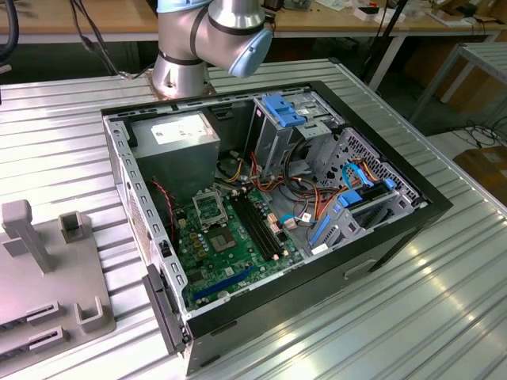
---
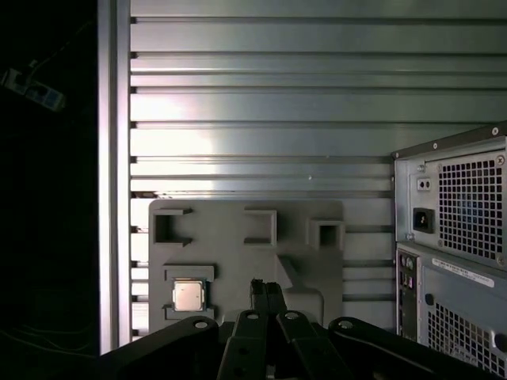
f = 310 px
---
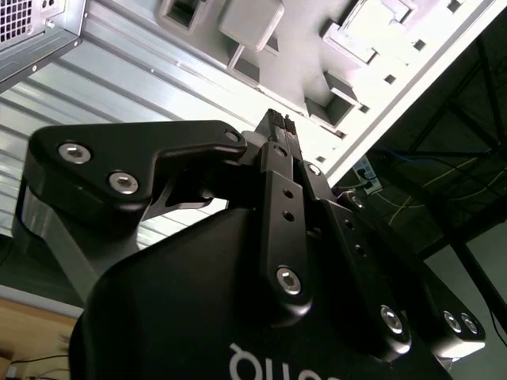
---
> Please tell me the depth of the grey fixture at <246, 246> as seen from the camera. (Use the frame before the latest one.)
approx. 13.8 inches
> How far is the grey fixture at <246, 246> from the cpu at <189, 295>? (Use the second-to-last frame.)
approx. 3.2 inches
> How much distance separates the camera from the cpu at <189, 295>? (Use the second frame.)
approx. 13.3 inches
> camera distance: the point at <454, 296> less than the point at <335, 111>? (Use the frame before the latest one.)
yes
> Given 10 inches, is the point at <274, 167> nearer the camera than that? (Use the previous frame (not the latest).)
no
